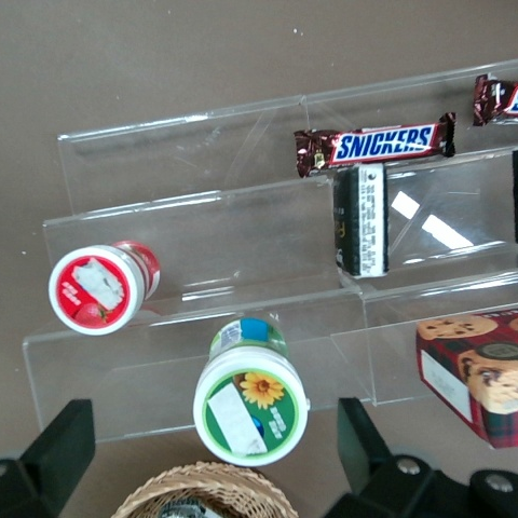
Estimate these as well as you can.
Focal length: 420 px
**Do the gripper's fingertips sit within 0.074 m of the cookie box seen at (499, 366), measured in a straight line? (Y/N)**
N

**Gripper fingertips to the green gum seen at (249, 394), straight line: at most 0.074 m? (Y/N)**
Y

